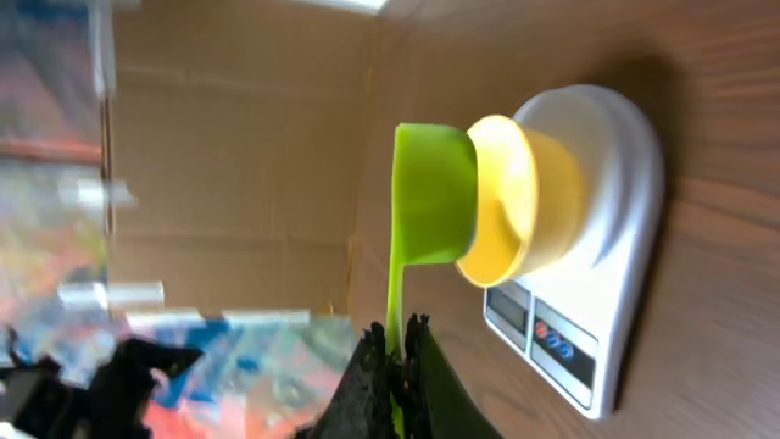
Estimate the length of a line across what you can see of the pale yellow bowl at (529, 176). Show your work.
Real size: about 9.1 cm
Opposite edges: (516, 276), (529, 128)
Apparent size = sqrt((529 - 516)^2 + (276 - 128)^2) = 149 px
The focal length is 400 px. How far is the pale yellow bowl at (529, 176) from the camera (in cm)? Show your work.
Distance = focal length * real size / apparent size = 400 * 9.1 / 149 = 24.4 cm
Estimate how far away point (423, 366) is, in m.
0.072
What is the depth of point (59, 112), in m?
0.874
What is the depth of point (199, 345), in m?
1.036
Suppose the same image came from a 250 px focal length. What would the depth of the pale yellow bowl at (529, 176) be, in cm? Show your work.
Distance = focal length * real size / apparent size = 250 * 9.1 / 149 = 15.3 cm
